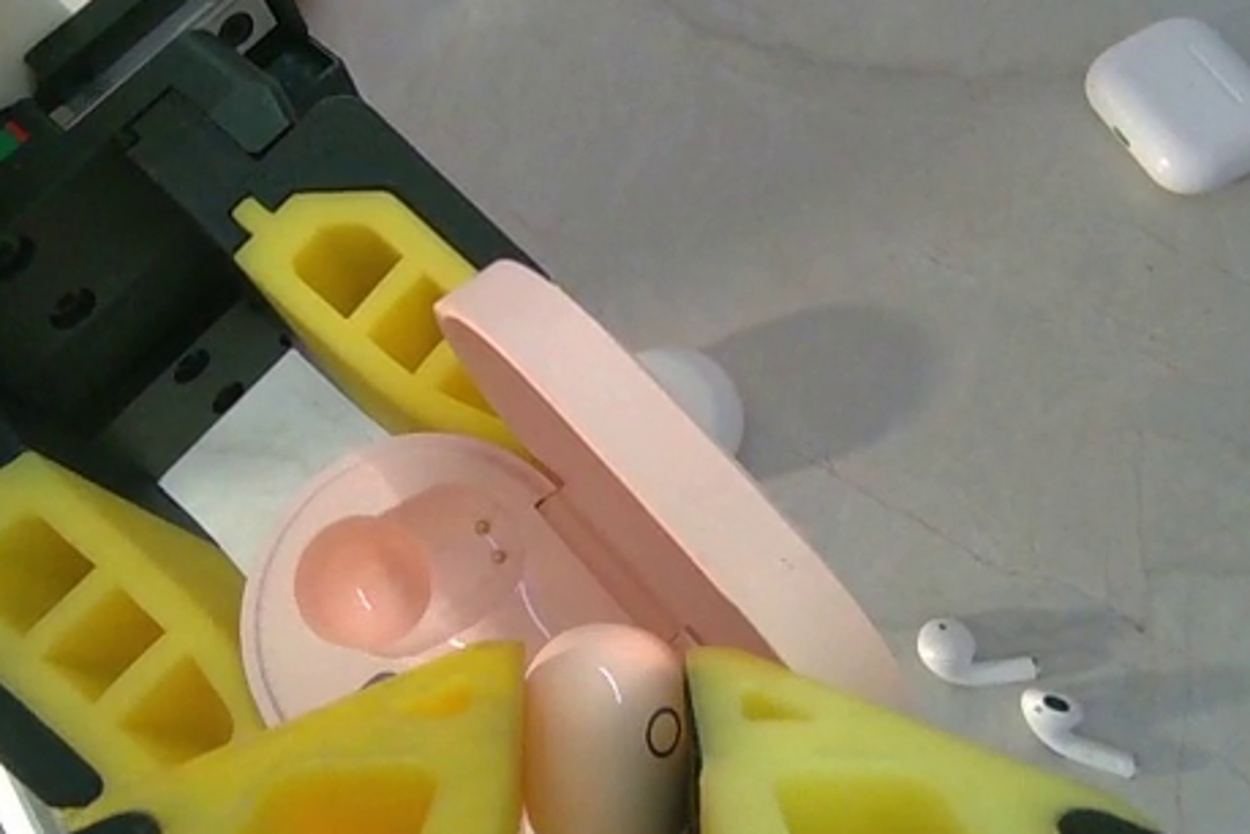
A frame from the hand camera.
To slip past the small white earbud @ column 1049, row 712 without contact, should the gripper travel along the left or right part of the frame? Left.
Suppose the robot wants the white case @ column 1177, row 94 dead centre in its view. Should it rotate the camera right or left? Right.
